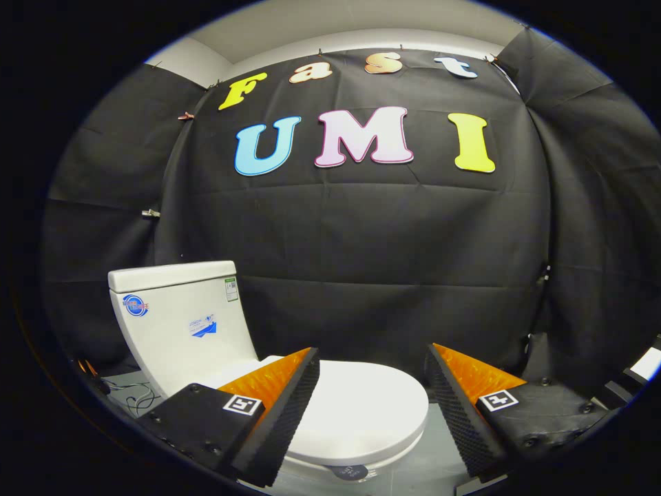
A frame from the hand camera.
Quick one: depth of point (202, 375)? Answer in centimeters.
37.0
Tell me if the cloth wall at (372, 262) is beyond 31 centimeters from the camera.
yep
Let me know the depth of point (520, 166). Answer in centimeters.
60.2
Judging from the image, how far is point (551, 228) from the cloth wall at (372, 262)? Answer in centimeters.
75.5
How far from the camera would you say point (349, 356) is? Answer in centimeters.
76.7
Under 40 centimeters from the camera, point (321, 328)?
nope
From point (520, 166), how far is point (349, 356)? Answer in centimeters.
111.2
